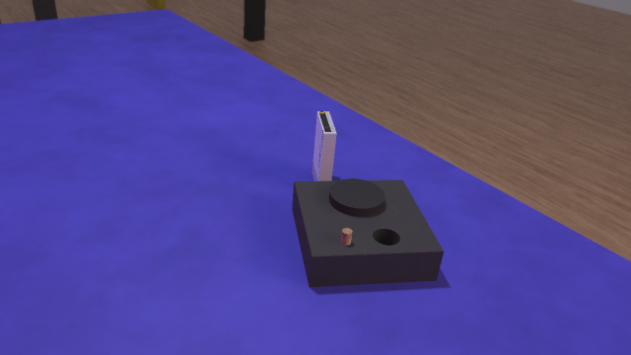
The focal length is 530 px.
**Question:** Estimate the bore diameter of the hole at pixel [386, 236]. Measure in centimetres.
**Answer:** 2 centimeters

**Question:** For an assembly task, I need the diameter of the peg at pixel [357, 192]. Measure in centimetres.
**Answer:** 4 centimeters

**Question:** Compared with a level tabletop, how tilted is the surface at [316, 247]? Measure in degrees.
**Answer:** 0 deg

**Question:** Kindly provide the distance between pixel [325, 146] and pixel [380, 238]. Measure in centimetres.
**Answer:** 9 centimeters

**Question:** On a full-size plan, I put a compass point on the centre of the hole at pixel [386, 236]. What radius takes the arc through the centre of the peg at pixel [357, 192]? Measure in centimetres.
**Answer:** 4 centimeters

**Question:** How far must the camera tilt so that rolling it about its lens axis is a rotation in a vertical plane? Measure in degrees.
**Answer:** 30 deg

